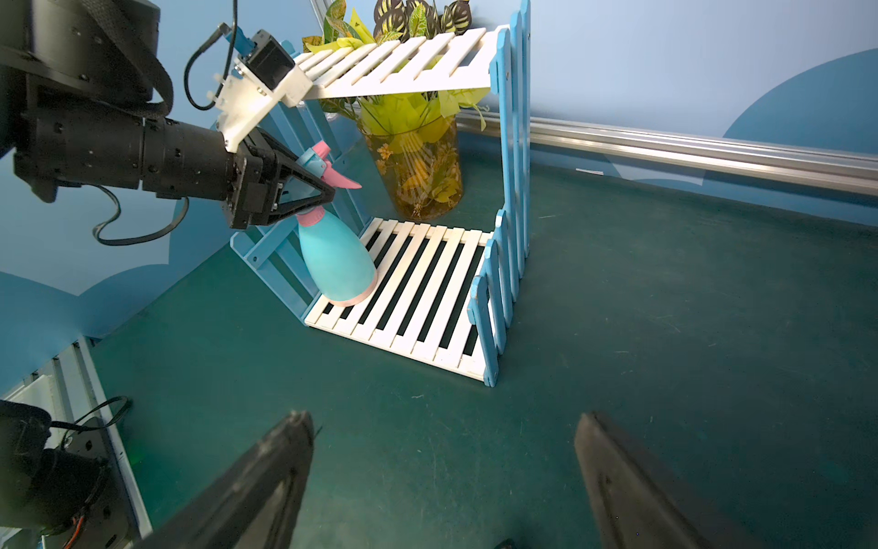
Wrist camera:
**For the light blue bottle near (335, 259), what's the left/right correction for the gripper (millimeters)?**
138 millimeters left

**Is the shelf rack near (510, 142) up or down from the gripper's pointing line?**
up

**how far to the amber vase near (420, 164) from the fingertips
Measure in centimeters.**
around 43.9 centimeters

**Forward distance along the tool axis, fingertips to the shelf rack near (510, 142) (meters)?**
around 0.218 meters

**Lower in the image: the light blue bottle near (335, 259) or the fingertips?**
the fingertips

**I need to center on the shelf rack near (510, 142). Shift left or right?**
right

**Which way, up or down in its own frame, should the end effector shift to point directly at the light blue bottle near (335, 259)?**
down

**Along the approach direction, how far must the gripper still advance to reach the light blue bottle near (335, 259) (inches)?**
around 12.0 inches

